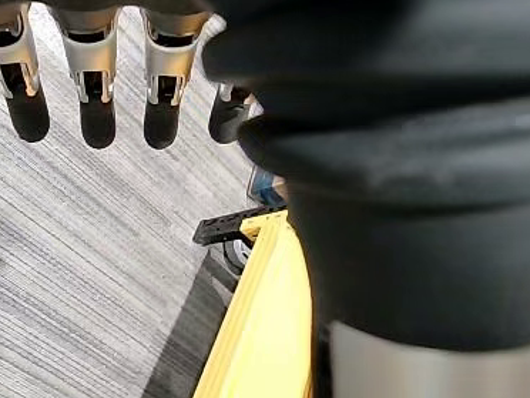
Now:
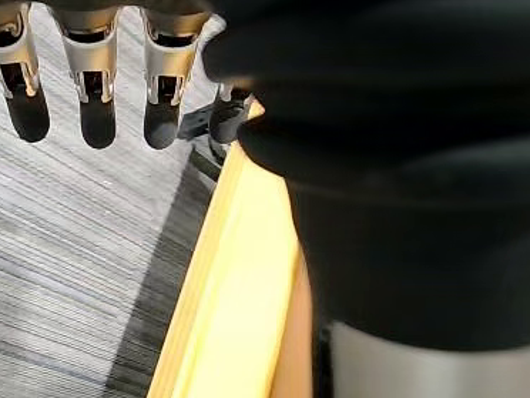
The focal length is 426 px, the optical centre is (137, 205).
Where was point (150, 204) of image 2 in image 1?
[161, 305]
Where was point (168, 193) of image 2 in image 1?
[180, 295]
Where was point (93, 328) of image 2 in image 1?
out of view
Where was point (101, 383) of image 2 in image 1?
out of view
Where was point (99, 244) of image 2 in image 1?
[106, 342]
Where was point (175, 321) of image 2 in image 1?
out of view
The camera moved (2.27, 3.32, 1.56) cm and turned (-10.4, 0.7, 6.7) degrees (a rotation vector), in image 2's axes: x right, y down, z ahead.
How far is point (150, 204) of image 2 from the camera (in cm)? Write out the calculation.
In image 1: (161, 305)
Lens distortion: small
Corrected for the turn = (161, 305) rotated by (10.4, -0.7, -6.7) degrees = (162, 223)
Shift in y = 223 - 204 = 19 px
Pixels from centre = 223 - 205 = 18 px
Depth = (focal length * move down - pixels from centre * move ahead) / shift = (426 * 3.32 - 18 * 1.56) / 19 = (1414.32 - 28.08) / 19 = 1386.24 / 19 = 73.0 cm
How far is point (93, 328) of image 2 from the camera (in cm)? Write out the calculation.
In image 1: out of view, so can't triangulate
Depth: about 65.7 cm
